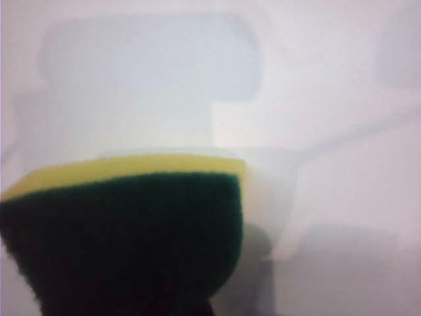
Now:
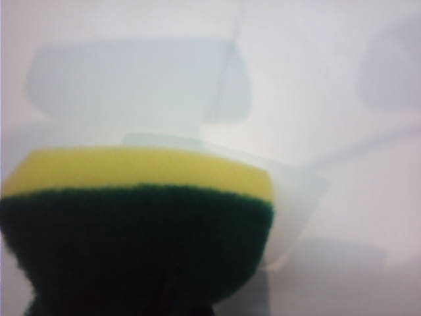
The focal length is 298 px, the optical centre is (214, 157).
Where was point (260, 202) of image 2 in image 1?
moved
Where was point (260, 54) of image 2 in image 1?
out of view
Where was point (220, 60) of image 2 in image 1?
out of view
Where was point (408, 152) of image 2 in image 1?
out of view
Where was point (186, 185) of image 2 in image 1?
moved
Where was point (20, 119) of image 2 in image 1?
out of view
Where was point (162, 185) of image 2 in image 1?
moved
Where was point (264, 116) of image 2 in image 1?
out of view
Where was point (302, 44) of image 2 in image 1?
out of view
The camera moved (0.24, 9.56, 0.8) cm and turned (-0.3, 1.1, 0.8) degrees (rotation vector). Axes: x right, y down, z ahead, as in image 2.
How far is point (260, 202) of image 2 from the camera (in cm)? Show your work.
In image 1: it moved, so can't triangulate
Estimated depth ≈ 9.6 cm
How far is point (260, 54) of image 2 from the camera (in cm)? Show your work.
In image 1: out of view, so can't triangulate
Estimated depth ≈ 9.6 cm
